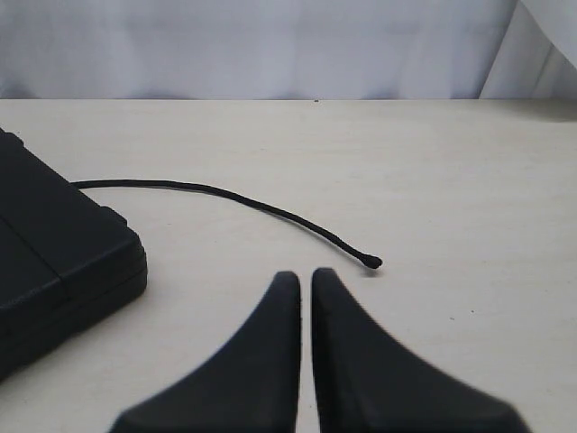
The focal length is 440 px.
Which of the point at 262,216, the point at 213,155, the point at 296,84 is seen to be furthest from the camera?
the point at 296,84

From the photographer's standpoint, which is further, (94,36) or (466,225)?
(94,36)

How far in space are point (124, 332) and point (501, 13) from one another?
2.092 feet

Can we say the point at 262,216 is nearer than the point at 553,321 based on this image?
No

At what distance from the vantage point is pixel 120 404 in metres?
0.276

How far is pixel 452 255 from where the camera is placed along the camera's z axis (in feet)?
1.330

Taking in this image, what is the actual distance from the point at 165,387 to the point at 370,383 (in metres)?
0.257

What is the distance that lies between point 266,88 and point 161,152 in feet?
0.700

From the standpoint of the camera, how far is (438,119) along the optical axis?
653mm

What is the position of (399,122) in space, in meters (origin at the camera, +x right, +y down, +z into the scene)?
(0.162, -0.108, 0.640)

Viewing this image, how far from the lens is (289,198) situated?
18.43 inches

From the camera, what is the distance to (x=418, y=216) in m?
0.454

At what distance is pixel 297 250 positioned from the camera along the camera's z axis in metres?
0.401

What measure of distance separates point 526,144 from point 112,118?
1.825 feet

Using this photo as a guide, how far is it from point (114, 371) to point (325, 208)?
244mm

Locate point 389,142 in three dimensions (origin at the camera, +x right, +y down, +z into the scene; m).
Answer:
(0.134, -0.073, 0.587)

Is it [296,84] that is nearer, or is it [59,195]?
[59,195]

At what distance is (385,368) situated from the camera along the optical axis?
69 millimetres

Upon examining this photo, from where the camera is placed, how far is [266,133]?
589mm

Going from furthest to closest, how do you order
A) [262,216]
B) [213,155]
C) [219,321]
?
1. [213,155]
2. [262,216]
3. [219,321]

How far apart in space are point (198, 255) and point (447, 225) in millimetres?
243

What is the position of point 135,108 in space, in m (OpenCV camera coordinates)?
(-0.215, -0.126, 0.634)

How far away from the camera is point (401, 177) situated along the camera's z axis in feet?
1.685
